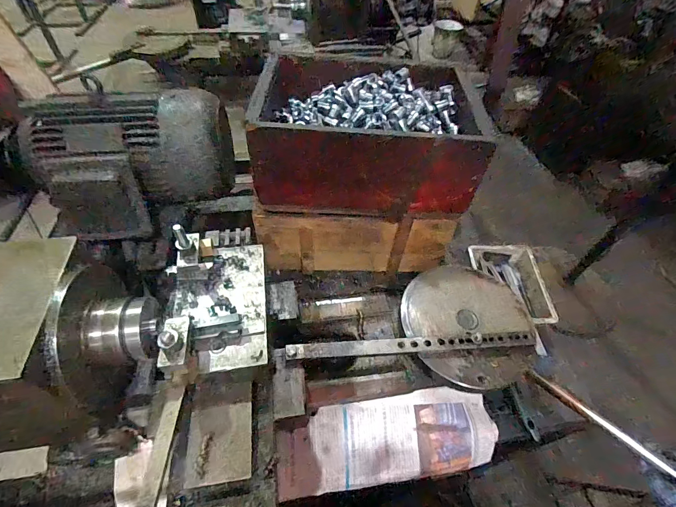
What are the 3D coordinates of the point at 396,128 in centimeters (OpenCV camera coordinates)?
(9.0, -19.3, 54.6)

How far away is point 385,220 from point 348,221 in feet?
0.206

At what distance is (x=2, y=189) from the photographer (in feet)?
1.883

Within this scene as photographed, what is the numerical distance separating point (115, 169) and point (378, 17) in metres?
0.926

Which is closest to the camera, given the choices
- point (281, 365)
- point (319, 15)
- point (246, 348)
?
point (246, 348)

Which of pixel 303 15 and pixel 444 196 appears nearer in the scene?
pixel 444 196

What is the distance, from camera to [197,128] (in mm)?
581

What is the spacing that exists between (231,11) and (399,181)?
0.925m

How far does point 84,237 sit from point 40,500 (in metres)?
0.369

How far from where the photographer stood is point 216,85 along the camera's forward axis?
1059 mm

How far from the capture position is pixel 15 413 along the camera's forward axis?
415mm

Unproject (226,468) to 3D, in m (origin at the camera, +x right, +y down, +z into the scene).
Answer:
(-0.116, 0.223, 0.367)

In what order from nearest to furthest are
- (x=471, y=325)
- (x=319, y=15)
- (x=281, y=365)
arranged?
(x=281, y=365) → (x=471, y=325) → (x=319, y=15)

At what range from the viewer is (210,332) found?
414mm

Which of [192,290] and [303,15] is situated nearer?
[192,290]

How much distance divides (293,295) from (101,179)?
327mm

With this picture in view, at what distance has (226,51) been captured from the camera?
3.430 ft

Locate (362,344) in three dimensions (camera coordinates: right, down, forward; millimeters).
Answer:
(32, 119, 463)

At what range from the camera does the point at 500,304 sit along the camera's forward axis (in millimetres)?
524

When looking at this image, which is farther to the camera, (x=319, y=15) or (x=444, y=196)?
(x=319, y=15)

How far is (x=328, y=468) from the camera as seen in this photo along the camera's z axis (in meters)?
0.499

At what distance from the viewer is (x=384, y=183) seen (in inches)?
21.76

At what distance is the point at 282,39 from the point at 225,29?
0.182 metres
